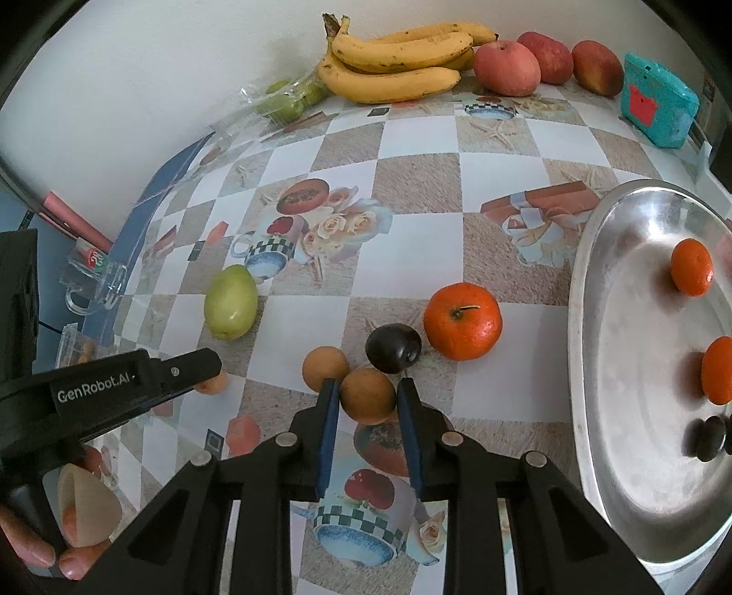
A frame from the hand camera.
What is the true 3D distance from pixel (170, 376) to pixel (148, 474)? 17.6 centimetres
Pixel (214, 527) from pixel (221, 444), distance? 13.4 centimetres
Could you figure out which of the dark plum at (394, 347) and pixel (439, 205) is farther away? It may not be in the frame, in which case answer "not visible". pixel (439, 205)
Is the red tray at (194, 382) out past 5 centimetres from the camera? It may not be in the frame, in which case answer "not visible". not visible
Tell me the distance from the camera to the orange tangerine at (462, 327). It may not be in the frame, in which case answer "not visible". 11.4 centimetres
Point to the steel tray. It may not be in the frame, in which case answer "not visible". (591, 321)
